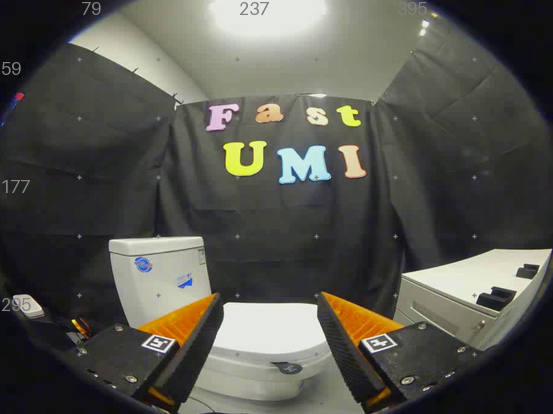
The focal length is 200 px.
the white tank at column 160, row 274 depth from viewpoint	0.4 meters
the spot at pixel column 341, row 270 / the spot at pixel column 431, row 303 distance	0.9 meters
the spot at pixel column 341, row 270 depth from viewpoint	1.2 meters
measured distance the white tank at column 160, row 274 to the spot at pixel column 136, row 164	1.1 meters
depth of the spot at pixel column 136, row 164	1.1 meters
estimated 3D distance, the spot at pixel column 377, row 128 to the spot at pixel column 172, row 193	1.7 meters
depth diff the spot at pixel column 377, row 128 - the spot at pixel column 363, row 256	0.2 meters
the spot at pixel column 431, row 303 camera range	0.3 meters
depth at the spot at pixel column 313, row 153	1.4 meters
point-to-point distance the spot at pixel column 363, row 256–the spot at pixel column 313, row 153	0.9 meters
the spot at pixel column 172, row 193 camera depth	1.3 meters
